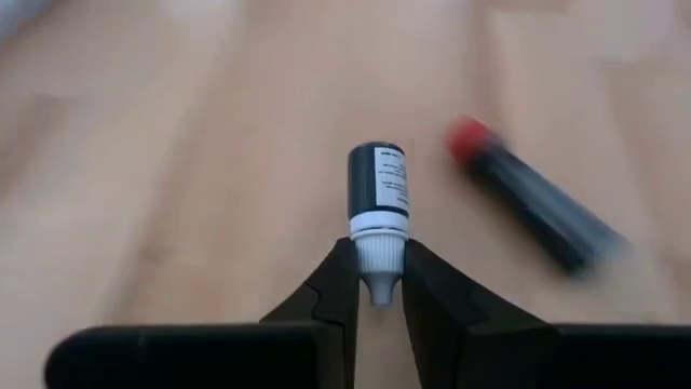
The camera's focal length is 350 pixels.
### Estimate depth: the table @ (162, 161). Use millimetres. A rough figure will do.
The table @ (162, 161) sits about 146mm away.

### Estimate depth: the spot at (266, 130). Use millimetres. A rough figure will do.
Its depth is about 152mm.

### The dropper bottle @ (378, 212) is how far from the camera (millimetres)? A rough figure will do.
102mm, roughly.

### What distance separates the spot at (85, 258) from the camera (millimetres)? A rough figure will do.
It's roughly 125mm from the lens.

